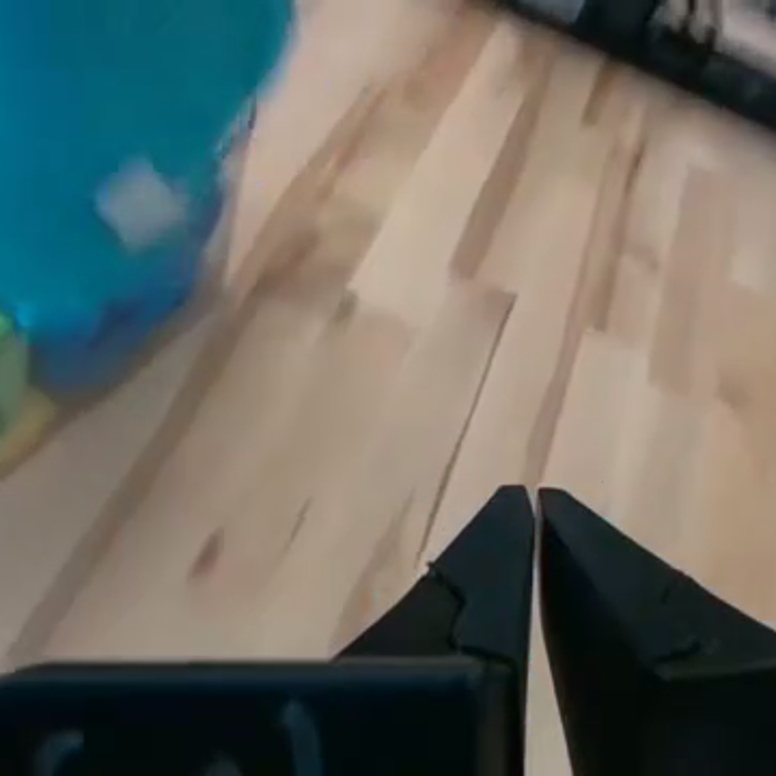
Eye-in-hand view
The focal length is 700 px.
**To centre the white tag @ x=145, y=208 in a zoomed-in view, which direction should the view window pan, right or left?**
Left

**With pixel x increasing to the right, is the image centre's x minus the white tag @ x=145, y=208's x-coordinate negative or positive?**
Positive

